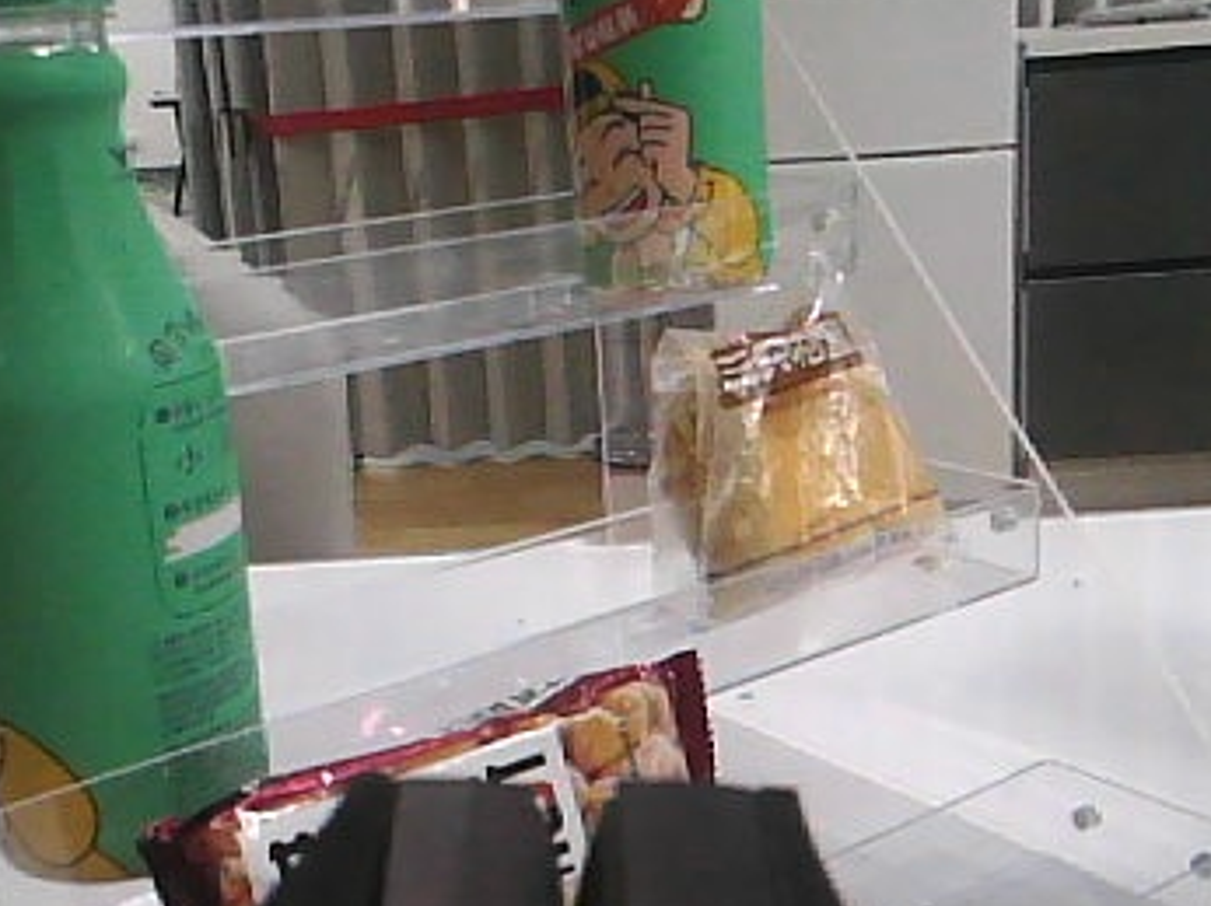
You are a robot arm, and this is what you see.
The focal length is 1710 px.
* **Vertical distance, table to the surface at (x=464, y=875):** 9 in
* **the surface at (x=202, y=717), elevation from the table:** 5 in
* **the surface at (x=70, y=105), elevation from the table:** 11 in
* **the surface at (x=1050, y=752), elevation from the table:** 0 in
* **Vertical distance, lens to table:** 11 in
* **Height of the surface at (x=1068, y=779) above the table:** 0 in
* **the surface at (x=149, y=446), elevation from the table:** 8 in
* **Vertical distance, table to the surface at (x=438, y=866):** 9 in
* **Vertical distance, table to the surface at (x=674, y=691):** 5 in
